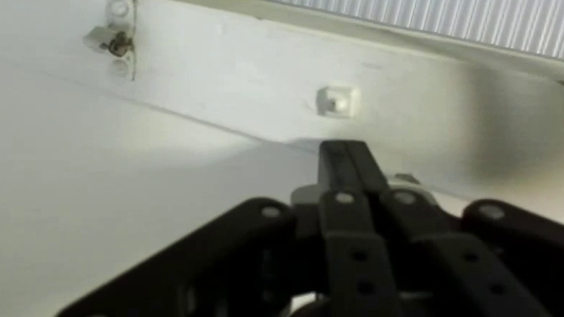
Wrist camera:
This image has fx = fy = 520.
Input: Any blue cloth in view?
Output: No.
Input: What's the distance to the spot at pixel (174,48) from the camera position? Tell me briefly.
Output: I'd estimate 17.7 cm.
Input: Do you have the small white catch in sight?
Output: Yes.
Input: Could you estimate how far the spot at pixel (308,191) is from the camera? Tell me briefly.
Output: Its depth is about 15.6 cm.
